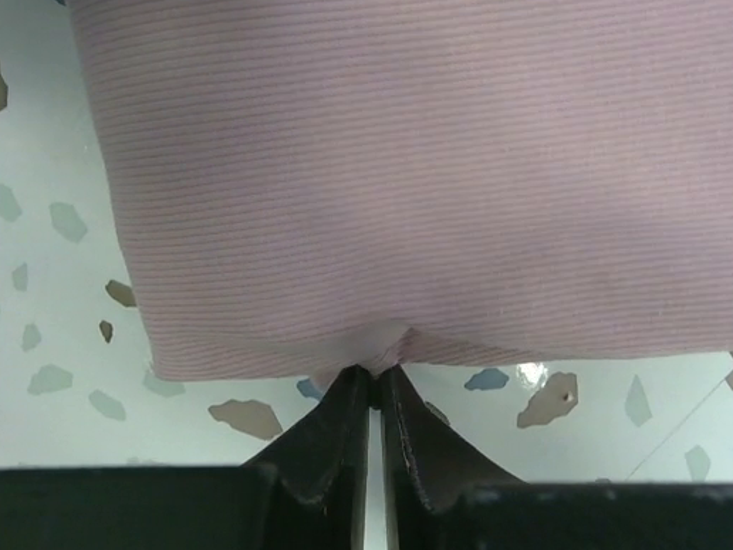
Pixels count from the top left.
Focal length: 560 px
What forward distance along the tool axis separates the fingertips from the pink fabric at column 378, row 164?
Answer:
Along the gripper's pointing direction, the pink fabric at column 378, row 164 lies ahead of the fingertips by 1.8 centimeters.
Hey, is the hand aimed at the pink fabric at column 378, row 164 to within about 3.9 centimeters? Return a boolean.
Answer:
False
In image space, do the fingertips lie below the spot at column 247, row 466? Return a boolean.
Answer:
False.
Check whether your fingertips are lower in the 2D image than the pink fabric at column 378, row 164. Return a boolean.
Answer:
True.
